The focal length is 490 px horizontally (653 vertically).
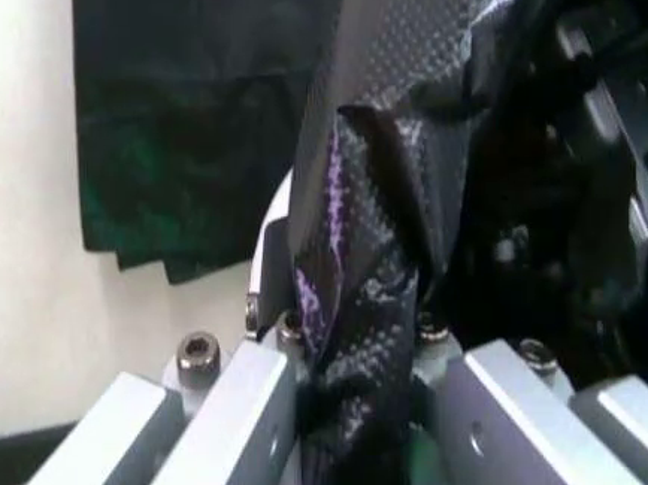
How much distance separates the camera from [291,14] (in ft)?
1.17

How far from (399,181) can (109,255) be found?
40.8 centimetres

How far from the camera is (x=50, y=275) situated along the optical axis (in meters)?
0.42

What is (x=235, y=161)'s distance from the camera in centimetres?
38.3

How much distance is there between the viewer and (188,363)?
9.3 centimetres

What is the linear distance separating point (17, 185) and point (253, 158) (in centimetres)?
19.4

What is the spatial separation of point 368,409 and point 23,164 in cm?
38.3

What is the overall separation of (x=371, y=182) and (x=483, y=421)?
0.113 feet

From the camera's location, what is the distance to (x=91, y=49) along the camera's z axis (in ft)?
1.05

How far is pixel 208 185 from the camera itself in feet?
1.25

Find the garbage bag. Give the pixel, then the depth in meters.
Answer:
(391, 206), 0.085 meters

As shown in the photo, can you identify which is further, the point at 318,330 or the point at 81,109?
the point at 81,109

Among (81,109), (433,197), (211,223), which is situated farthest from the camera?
(211,223)

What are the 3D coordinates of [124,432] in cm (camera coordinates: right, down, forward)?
(-3.0, 2.2, 7.3)

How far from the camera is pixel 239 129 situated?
37.4 cm

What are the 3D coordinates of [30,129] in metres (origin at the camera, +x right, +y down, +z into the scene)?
(-0.231, -0.067, 0.362)

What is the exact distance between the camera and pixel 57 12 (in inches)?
13.18

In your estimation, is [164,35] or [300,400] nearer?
[300,400]
